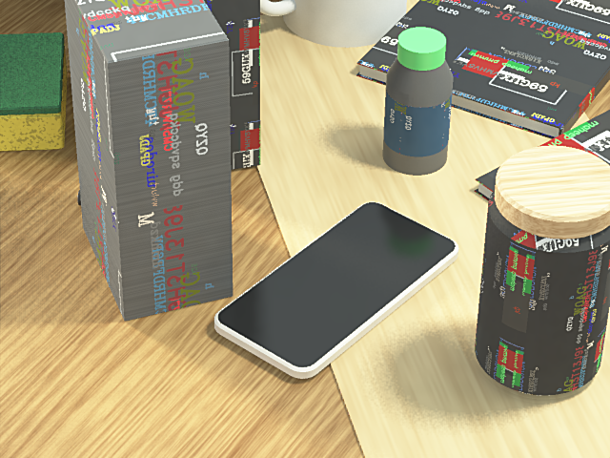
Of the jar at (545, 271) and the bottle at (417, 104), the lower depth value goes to the jar.
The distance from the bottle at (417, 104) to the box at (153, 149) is 215 mm.
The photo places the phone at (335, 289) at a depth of 1075 mm.
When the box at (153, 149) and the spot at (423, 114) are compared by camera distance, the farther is the spot at (423, 114).
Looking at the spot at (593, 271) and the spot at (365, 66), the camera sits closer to the spot at (593, 271).
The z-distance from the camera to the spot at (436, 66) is 1136 mm.
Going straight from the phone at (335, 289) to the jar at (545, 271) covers 162 mm.
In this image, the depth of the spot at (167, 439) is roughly 990 mm.
